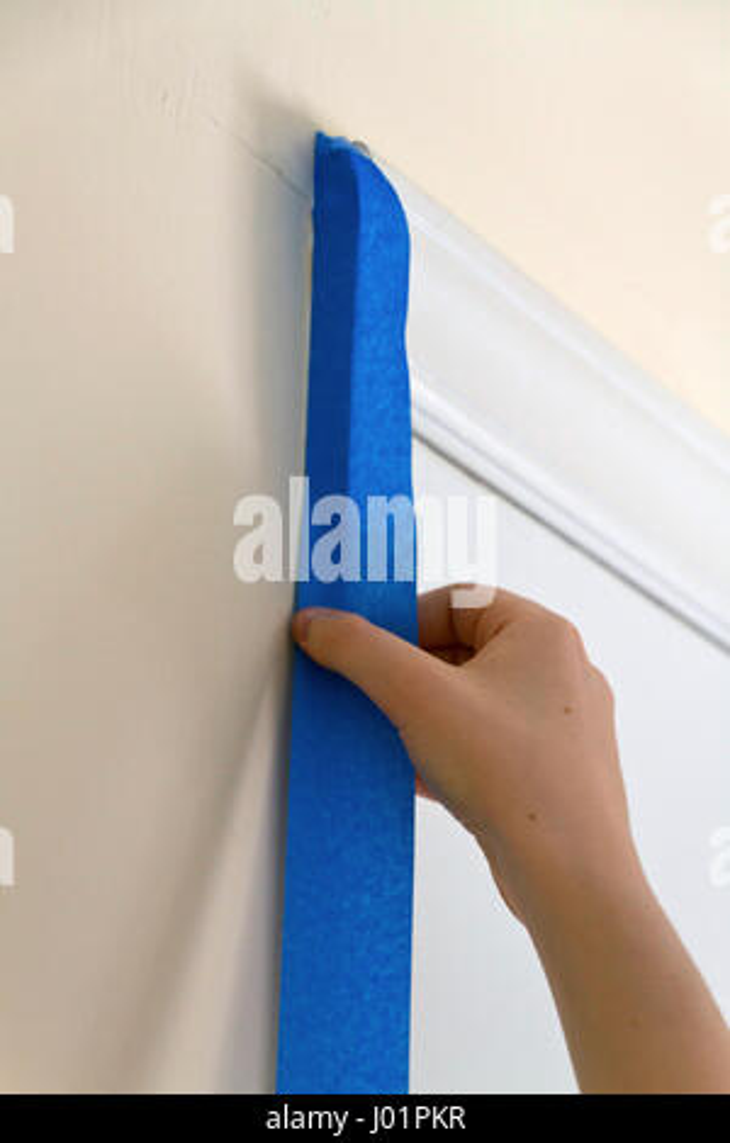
Measured across, the blue painter's tape at [329, 713] comes to 4.3 cm.
The depth of the blue painter's tape at [329, 713] is 82.8 cm.
